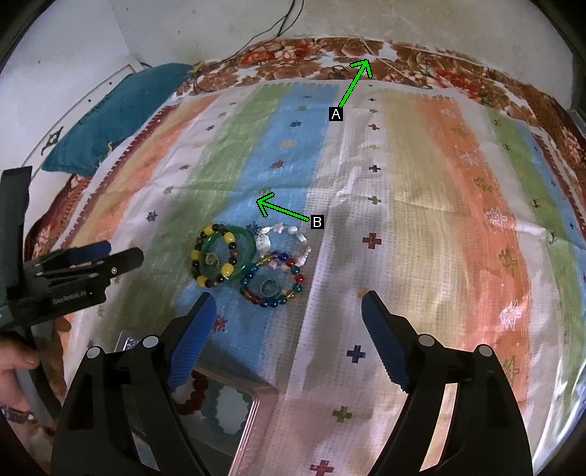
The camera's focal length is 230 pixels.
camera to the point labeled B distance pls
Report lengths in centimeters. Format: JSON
{"answer_cm": 28.8}

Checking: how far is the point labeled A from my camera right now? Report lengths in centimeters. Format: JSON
{"answer_cm": 48.9}

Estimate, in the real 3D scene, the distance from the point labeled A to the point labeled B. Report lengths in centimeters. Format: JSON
{"answer_cm": 58.2}

